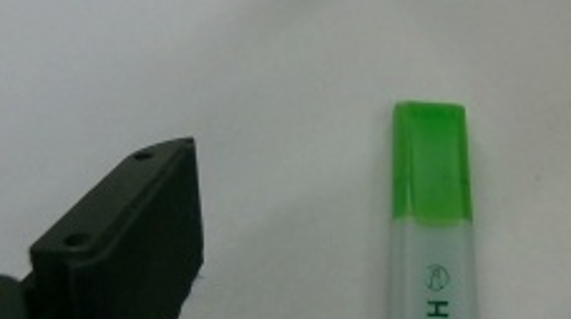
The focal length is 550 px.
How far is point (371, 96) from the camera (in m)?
0.192
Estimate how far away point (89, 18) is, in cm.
20.2
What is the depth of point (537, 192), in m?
0.179
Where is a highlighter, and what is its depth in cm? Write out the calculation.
Position in the image: (431, 244)
Endpoints: (391, 266), (474, 266)
Span in the image = 474 − 391 = 83 px
True span ≈ 2.4 cm
Distance from the camera = focal length × true span ÷ span in the image = 550 × 2.4 ÷ 83 = 15.9 cm
